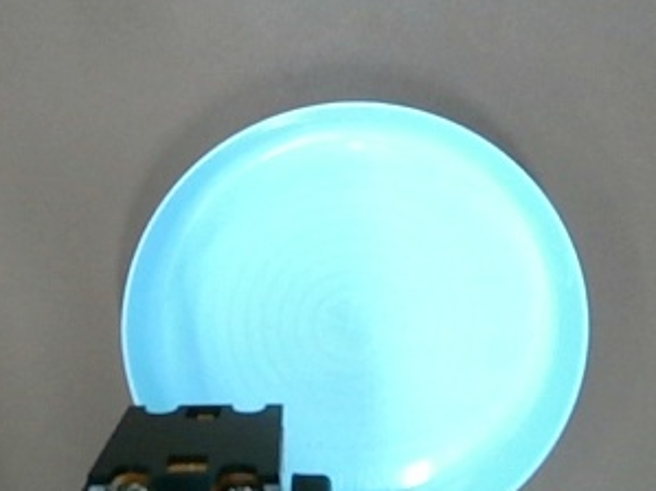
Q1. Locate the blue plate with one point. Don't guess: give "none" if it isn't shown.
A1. (356, 323)

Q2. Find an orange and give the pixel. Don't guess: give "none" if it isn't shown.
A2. none

